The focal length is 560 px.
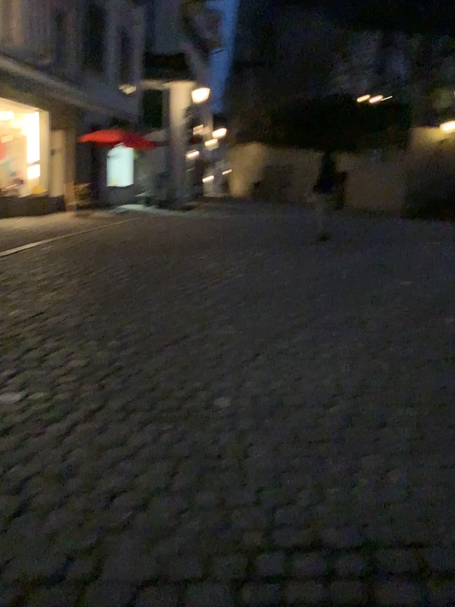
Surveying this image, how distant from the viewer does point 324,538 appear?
1.95m

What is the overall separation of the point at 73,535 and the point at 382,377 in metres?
2.03

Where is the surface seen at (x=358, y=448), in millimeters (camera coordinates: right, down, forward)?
(591, 653, 2531)

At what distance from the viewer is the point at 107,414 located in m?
2.93

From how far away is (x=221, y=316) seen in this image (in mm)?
4713

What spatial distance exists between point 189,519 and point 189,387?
4.00 ft

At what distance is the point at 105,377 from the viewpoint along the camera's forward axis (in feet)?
11.3

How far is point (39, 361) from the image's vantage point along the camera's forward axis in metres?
3.74

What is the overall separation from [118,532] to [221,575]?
1.39ft

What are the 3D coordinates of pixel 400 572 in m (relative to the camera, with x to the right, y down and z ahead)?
(0.55, 0.85, 1.79)

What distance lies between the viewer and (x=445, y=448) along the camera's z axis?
8.28 ft

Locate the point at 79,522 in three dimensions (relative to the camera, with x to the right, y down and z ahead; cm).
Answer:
(-54, 80, 207)

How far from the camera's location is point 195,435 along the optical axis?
2689 mm

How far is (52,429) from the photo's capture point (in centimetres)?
278

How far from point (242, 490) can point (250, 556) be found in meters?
0.37

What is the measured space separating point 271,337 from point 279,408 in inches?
47.8

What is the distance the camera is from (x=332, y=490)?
7.28 ft

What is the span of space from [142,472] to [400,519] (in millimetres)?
1047
